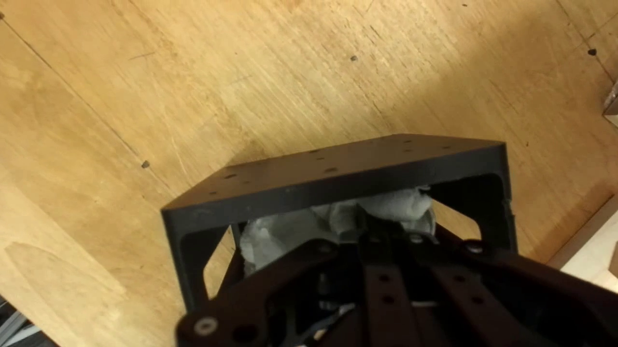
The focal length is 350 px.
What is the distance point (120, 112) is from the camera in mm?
251

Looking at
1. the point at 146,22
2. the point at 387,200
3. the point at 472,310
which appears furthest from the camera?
the point at 146,22

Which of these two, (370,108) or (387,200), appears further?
(370,108)

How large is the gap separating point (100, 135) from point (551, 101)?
1.096 ft

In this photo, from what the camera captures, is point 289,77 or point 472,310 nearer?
point 472,310

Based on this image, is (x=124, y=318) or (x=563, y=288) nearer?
(x=563, y=288)

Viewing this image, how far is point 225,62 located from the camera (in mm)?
250

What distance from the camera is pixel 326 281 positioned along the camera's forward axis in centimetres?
12.0

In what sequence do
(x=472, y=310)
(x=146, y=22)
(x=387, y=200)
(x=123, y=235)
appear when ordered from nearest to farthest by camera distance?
(x=472, y=310), (x=387, y=200), (x=146, y=22), (x=123, y=235)

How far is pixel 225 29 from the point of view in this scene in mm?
247

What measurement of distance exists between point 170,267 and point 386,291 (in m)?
0.222

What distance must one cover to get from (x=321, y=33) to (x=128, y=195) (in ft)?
0.601

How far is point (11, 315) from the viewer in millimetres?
1003

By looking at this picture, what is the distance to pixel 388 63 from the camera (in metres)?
0.257

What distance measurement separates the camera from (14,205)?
256mm

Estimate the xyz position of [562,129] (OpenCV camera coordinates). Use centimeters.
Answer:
(19.4, -3.6, 27.3)

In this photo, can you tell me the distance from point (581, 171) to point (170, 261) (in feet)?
1.072

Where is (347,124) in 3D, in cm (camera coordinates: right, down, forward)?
(2.8, -3.8, 26.2)

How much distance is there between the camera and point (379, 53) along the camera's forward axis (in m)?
0.256

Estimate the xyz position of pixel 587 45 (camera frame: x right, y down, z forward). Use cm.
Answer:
(20.7, -9.7, 26.4)

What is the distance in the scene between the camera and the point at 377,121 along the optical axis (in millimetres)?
263

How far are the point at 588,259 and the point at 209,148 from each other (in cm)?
30.4

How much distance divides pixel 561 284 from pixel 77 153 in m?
0.287
